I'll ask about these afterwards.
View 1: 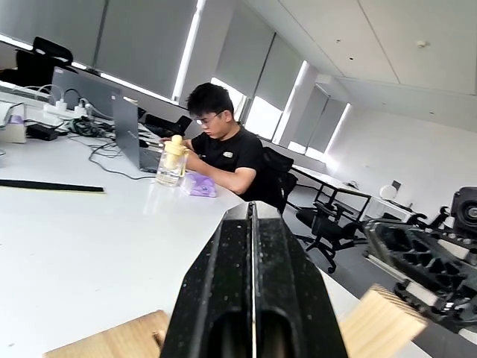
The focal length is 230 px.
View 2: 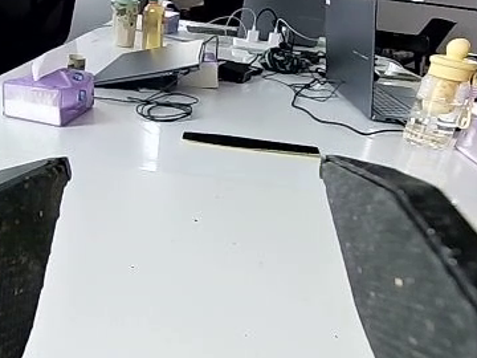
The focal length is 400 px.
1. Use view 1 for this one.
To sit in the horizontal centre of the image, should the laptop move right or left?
Right
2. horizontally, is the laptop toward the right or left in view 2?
Right
